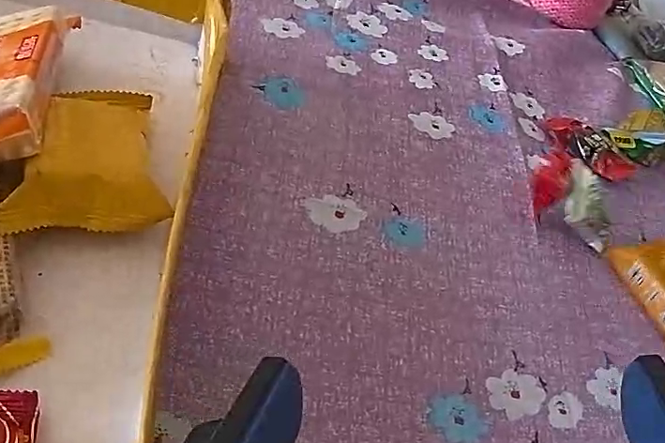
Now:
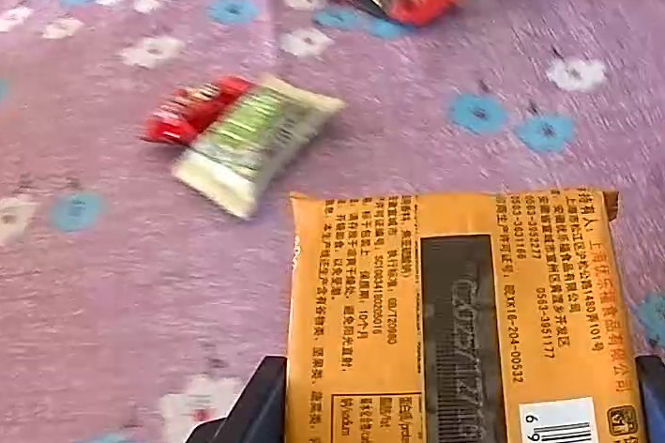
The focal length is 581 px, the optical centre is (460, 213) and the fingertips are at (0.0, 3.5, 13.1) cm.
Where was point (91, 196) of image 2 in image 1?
[413, 224]
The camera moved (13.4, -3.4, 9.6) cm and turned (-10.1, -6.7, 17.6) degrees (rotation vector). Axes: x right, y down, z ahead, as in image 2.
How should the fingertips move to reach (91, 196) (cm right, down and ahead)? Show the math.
In image 1: (413, 224)
Lens distortion: too large to triangulate
Estimated depth ≈ 17.3 cm
Right of the camera ≈ -12.9 cm
Down from the camera ≈ -0.6 cm
Offset = (right, down, depth) − fingertips = (-12.9, -0.6, 17.3) − (0.0, 3.5, 13.1) = (-12.9, -4.1, 4.2) cm
Would closing now pinch that exact spot? no
